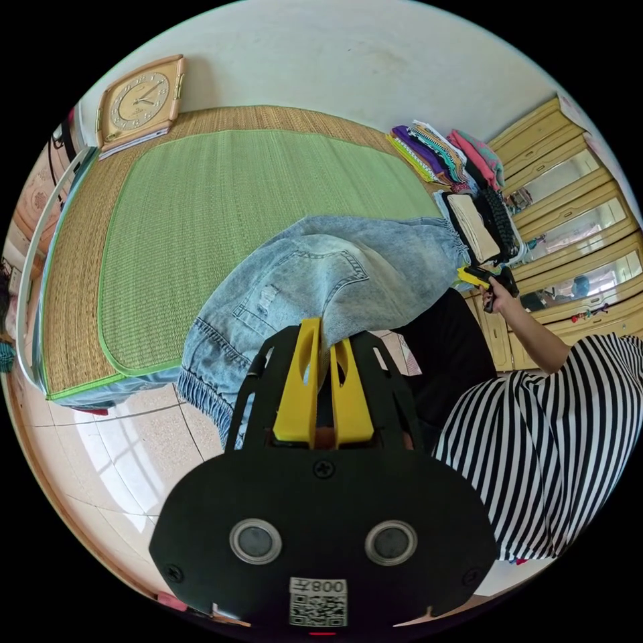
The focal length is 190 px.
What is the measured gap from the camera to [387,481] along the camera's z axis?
0.04 meters

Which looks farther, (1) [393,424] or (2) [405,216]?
(2) [405,216]

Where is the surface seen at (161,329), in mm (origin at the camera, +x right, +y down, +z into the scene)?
(-292, 2, 258)

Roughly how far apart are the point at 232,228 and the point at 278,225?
0.336ft

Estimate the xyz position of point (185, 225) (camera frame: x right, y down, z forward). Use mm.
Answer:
(-294, -217, 295)

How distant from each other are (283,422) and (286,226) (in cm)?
41.7

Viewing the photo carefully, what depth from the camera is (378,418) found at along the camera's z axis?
0.07m

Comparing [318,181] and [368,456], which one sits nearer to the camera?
[368,456]

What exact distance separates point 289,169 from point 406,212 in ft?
1.45

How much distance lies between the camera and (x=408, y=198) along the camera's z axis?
62.2 cm

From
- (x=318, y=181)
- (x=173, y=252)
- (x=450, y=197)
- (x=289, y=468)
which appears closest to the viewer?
(x=289, y=468)

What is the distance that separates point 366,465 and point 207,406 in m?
0.32

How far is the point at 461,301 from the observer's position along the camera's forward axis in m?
0.54

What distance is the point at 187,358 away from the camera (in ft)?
0.84

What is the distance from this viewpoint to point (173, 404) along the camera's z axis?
0.69m

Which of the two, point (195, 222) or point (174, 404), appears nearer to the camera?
point (195, 222)

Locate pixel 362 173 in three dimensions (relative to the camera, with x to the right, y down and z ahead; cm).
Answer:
(13.3, -56.2, 53.9)

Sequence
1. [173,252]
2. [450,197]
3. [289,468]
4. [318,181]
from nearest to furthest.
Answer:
1. [289,468]
2. [173,252]
3. [318,181]
4. [450,197]

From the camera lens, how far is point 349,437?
0.06 meters

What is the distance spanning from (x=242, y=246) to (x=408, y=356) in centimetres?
118.0

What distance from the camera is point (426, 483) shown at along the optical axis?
0.134 ft

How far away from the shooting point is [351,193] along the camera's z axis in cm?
49.1

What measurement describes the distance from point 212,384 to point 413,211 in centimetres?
84.4
